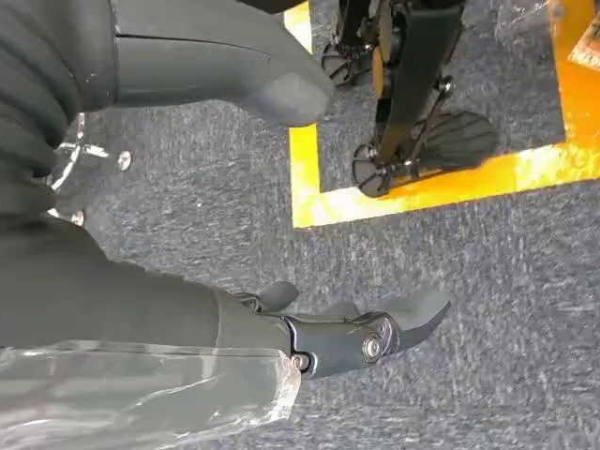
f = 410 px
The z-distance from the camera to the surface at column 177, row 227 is 962 millimetres.
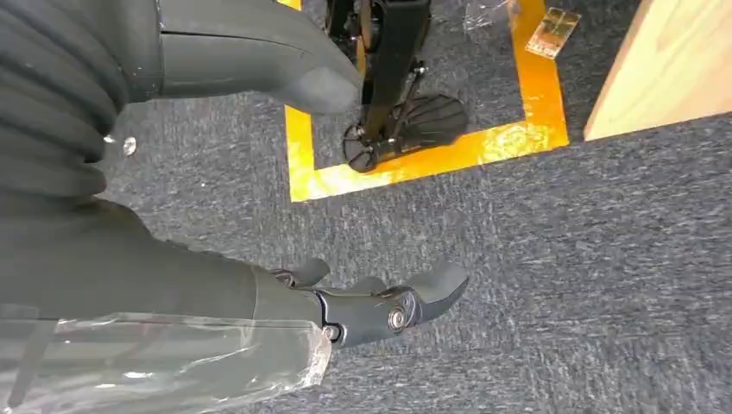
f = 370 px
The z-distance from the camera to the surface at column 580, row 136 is 606 millimetres.
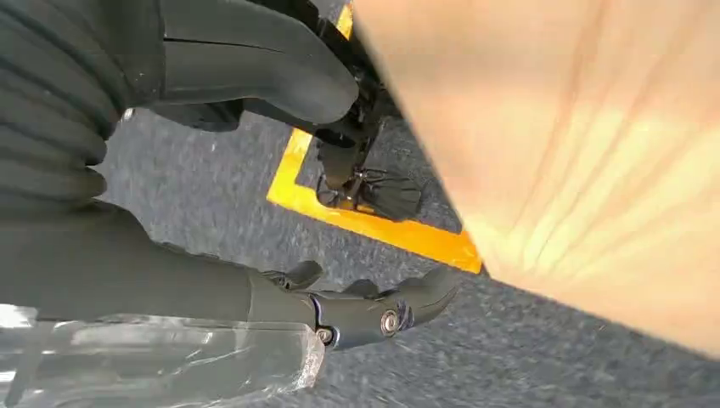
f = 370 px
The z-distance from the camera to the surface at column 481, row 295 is 677 millimetres.
